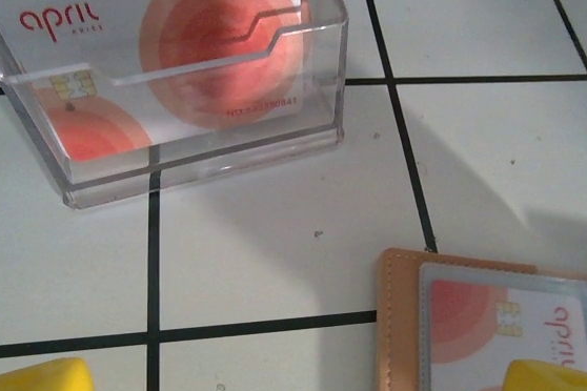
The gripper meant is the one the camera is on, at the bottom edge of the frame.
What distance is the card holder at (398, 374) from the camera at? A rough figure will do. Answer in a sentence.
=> I'd say 5 in.
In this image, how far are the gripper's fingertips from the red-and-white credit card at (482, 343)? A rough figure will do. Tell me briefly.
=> 3 in, roughly.
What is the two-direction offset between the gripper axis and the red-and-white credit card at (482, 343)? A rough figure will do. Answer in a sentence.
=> Go 2 in right and 1 in down.
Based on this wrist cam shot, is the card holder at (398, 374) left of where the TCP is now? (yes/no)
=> No
